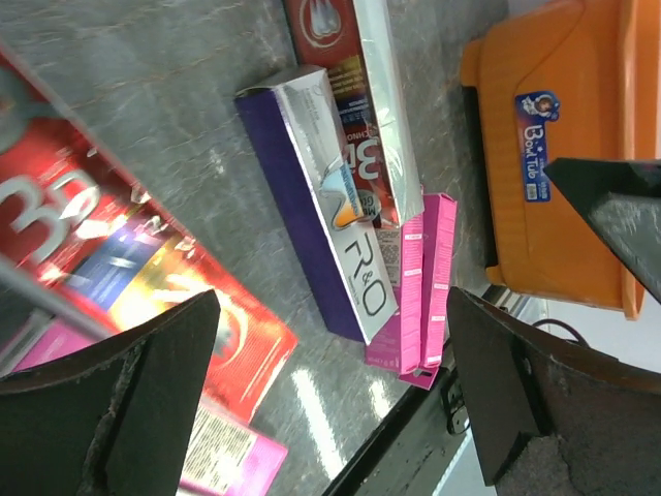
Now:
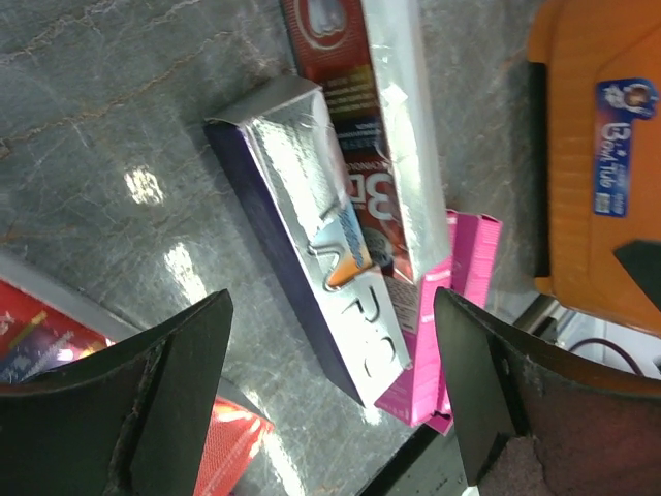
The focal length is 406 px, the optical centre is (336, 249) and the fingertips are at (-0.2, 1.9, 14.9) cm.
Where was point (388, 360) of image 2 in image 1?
[381, 301]
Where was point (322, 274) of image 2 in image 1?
[330, 214]
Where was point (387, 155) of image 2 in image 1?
[374, 122]
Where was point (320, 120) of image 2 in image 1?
[327, 92]
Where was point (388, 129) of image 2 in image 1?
[375, 102]
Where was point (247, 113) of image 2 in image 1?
[274, 82]
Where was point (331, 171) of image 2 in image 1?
[335, 132]
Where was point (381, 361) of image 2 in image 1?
[376, 301]
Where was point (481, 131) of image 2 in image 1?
[433, 135]
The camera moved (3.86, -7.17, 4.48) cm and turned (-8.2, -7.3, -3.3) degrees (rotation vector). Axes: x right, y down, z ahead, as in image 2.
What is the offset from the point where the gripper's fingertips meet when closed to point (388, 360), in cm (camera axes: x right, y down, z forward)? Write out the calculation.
In image 1: (381, 301)
Lens distortion: small
Corrected for the turn = (381, 301) rotated by (8.2, 7.3, 3.3) degrees = (432, 247)
Shift in y = 247 − 360 = -113 px
Pixels from centre = 247 − 249 = -2 px
Depth = (focal length × move down − pixels from centre × move ahead) ÷ shift = (406 × (-7.17) − (-2) × 4.48) ÷ (-113) = (-2911.02 − (-8.96)) ÷ (-113) = -2902.06 ÷ (-113) = 25.7 cm
Right of the camera = (x − centre x) × depth ÷ focal length = (388 − 336) × 25.7 ÷ 406 = 3.3 cm
Down from the camera = (y − centre y) × depth ÷ focal length = (360 − 249) × 25.7 ÷ 406 = 7.0 cm
From the fingertips = (right, down, depth) − fingertips = (3.3, 7.0, 25.7) − (-0.2, 1.9, 14.9) = (3.5, 5.1, 10.8) cm
Between the fingers? no
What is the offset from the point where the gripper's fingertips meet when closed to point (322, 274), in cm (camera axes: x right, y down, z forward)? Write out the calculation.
In image 1: (330, 214)
Lens distortion: small
Corrected for the turn = (330, 214) rotated by (8.2, 7.3, 3.3) degrees = (386, 155)
Shift in y = 155 − 274 = -119 px
Pixels from centre = 155 − 249 = -94 px
Depth = (focal length × move down − pixels from centre × move ahead) ÷ shift = (406 × (-7.17) − (-94) × 4.48) ÷ (-119) = (-2911.02 − (-421.12)) ÷ (-119) = -2489.9 ÷ (-119) = 20.9 cm
Right of the camera = (x − centre x) × depth ÷ focal length = (322 − 336) × 20.9 ÷ 406 = -0.7 cm
Down from the camera = (y − centre y) × depth ÷ focal length = (274 − 249) × 20.9 ÷ 406 = 1.3 cm
From the fingertips = (right, down, depth) − fingertips = (-0.7, 1.3, 20.9) − (-0.2, 1.9, 14.9) = (-0.5, -0.6, 6.0) cm
Between the fingers? no
